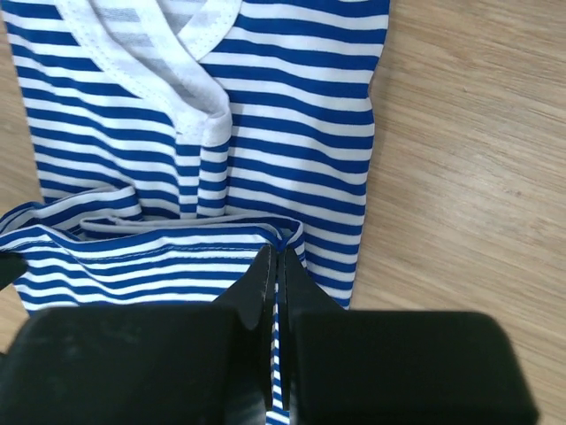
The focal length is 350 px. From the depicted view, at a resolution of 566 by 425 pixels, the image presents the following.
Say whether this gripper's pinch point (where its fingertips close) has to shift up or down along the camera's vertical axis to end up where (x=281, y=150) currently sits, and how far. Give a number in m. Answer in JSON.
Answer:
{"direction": "up", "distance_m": 0.044}

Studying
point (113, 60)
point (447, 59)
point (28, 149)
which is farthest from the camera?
point (28, 149)

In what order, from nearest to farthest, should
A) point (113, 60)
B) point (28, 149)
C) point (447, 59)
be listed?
1. point (447, 59)
2. point (113, 60)
3. point (28, 149)

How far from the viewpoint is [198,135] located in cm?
14.6

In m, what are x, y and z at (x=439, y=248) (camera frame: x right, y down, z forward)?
(0.067, 0.015, 0.148)

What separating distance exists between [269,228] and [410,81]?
3.17 inches

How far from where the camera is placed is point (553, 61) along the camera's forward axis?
0.373 feet

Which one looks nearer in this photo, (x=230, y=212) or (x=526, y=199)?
(x=526, y=199)

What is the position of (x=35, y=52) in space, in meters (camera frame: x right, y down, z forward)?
(-0.114, -0.073, 0.157)

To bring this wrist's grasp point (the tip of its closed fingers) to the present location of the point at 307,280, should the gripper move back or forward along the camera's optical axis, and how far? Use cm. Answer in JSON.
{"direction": "back", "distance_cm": 4.8}

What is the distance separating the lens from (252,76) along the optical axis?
0.457 feet

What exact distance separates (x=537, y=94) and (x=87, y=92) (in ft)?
0.598

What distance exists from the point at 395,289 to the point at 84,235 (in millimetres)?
157

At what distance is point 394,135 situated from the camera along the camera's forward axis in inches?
5.37

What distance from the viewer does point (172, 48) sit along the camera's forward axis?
0.142m

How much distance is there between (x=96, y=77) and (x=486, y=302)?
0.199 m

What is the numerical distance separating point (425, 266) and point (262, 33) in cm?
11.9

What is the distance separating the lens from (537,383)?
0.516ft

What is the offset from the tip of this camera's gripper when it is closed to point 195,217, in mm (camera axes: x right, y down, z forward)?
(-40, -15, 17)

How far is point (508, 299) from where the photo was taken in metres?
0.147

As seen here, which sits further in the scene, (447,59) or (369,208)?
(369,208)

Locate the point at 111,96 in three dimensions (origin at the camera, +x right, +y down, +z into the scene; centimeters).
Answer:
(-7.8, -5.2, 15.5)

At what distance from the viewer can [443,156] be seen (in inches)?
5.28

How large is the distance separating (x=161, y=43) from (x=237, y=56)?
0.108 ft

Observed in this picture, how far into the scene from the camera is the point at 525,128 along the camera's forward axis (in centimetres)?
12.3

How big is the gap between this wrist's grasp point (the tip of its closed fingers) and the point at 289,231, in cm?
1.2
